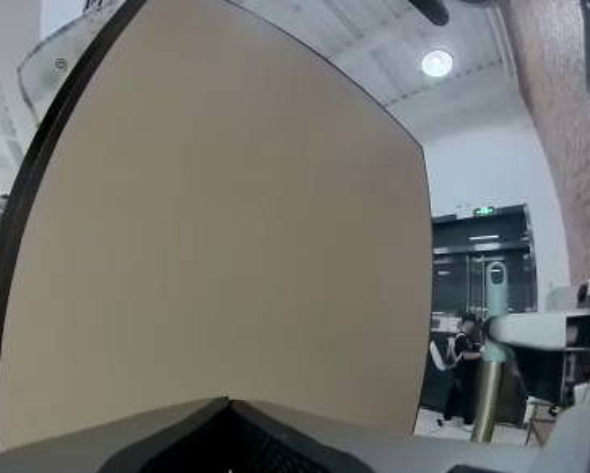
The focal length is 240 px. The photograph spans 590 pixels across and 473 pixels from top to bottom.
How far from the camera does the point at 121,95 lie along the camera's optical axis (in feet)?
0.85

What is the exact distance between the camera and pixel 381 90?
4.57m

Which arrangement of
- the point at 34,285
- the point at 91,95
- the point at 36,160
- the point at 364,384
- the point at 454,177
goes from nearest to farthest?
the point at 34,285 → the point at 36,160 → the point at 91,95 → the point at 364,384 → the point at 454,177

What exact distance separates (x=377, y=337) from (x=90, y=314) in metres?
0.51

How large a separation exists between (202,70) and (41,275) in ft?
1.23

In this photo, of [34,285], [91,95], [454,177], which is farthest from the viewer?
[454,177]

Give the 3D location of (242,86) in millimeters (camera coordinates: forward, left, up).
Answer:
(388, 77, 257)

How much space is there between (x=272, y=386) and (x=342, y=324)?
16.9cm

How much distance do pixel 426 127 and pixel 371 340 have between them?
4.97 m

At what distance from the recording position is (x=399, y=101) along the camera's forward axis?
4759 millimetres

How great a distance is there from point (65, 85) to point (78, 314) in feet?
1.00

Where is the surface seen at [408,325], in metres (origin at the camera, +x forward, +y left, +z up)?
(0.576, -0.287, -0.209)

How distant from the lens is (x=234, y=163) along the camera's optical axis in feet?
1.14

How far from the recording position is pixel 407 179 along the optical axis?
0.69 m

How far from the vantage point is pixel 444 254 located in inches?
145.77

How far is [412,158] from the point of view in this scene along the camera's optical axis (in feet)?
2.44

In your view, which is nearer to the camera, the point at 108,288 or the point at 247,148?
the point at 108,288

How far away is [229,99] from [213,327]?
34.6 cm

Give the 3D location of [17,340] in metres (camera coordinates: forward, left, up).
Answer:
(0.133, 0.276, -0.099)

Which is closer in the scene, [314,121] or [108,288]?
[108,288]

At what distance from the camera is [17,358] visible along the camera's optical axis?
128 mm

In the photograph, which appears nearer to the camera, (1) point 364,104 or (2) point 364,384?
(2) point 364,384

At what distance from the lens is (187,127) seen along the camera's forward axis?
1.018 ft
